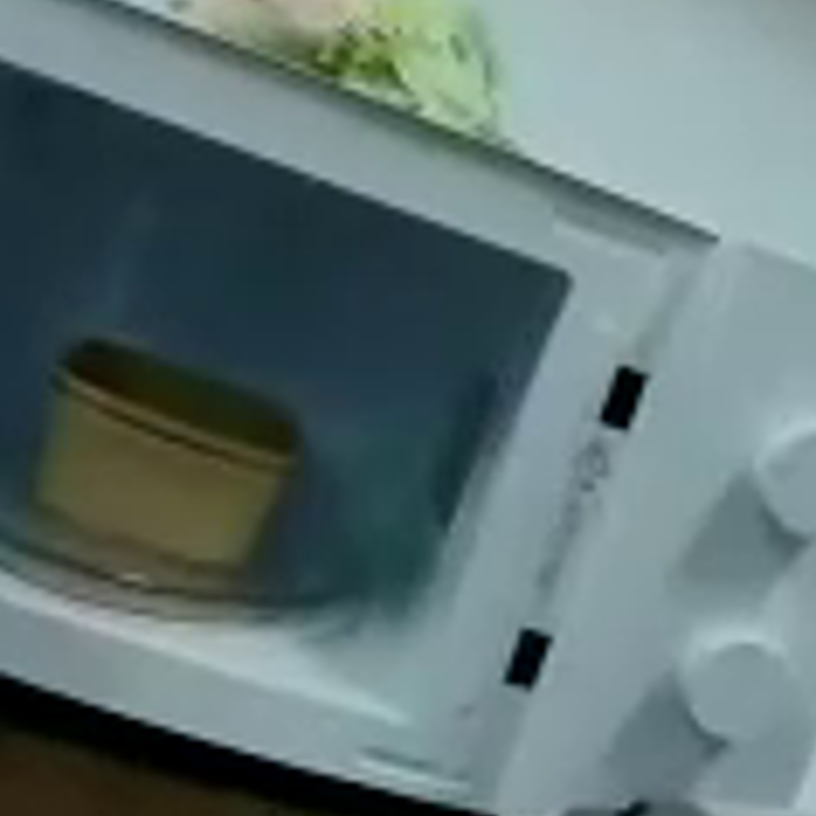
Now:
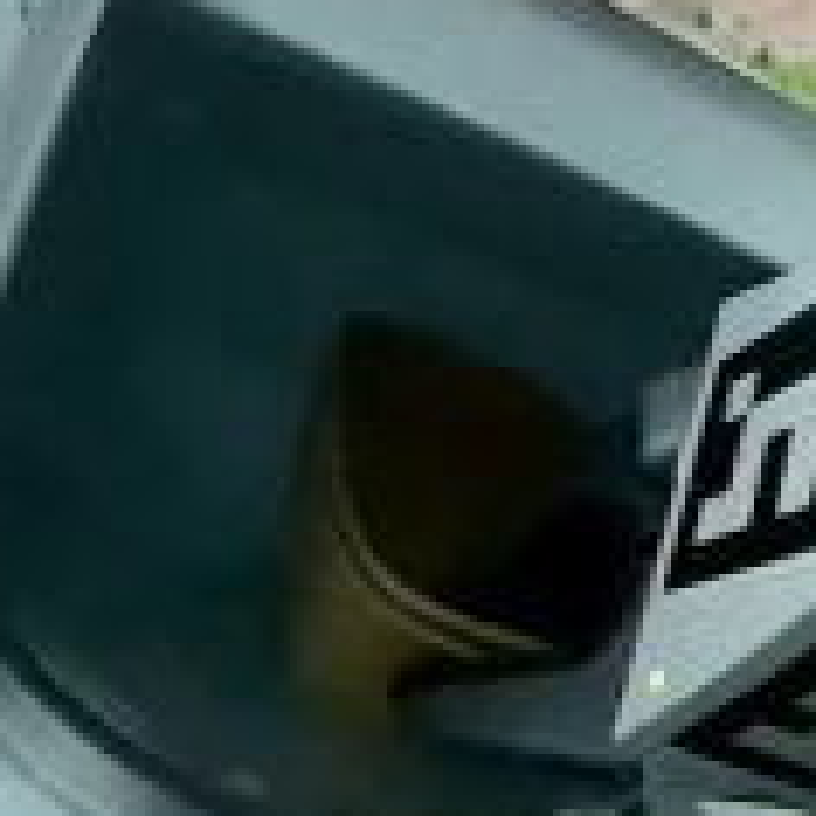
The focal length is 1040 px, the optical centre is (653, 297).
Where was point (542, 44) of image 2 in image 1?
[58, 20]
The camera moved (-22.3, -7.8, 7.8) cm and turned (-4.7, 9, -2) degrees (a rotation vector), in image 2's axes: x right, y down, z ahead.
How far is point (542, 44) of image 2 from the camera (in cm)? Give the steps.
Match in image 1: (58, 20)
Lens distortion: too large to triangulate
Depth by eye: about 19.9 cm
